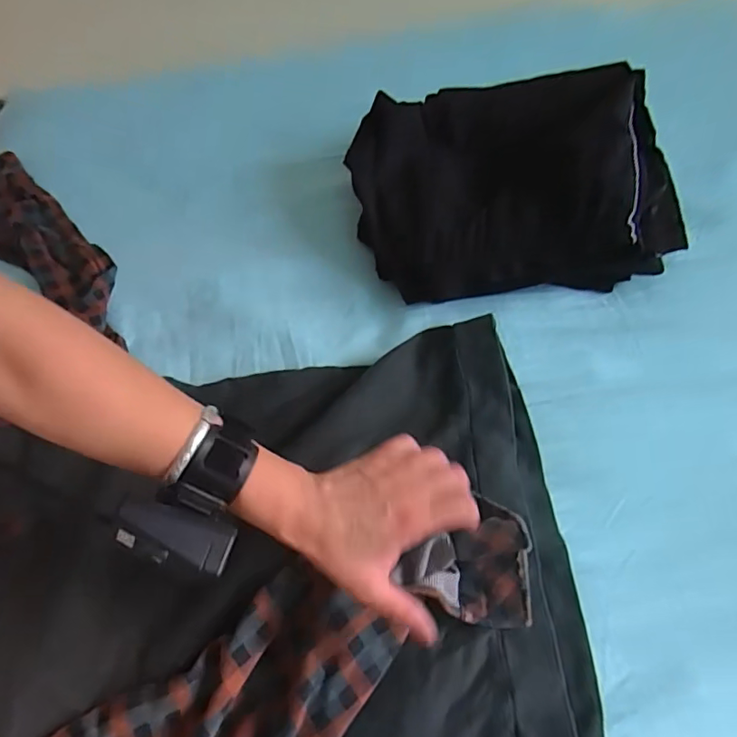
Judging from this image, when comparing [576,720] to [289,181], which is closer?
[576,720]

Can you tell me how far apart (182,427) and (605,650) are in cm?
35.5

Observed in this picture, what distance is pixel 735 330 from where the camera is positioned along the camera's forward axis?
555mm

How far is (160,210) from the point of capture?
2.349ft

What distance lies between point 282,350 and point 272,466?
0.684 feet

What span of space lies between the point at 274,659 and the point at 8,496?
0.28 m

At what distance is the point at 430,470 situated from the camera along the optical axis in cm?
39.1

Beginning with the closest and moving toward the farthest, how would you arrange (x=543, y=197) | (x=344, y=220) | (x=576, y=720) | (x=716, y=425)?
1. (x=576, y=720)
2. (x=716, y=425)
3. (x=543, y=197)
4. (x=344, y=220)

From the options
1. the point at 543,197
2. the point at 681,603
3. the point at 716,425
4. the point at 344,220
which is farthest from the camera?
the point at 344,220

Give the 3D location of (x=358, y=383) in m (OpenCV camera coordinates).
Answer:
(-0.010, 0.014, 0.508)

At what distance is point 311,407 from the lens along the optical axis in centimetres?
50.1

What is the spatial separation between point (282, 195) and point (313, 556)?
490mm

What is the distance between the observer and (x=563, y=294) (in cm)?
58.6

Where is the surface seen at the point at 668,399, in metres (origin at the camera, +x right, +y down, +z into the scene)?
(0.284, 0.030, 0.506)

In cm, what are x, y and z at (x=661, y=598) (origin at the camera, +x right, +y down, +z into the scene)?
(23.3, 18.3, 42.6)

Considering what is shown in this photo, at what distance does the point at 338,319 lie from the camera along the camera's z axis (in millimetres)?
578

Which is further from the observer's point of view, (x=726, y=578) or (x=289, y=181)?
(x=289, y=181)

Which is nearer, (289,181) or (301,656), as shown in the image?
(301,656)

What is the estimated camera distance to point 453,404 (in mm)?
496

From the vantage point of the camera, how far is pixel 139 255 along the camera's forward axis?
76.1 cm

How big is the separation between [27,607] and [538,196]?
0.60 m

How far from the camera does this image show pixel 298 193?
2.254 ft

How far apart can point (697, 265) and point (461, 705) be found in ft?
1.68
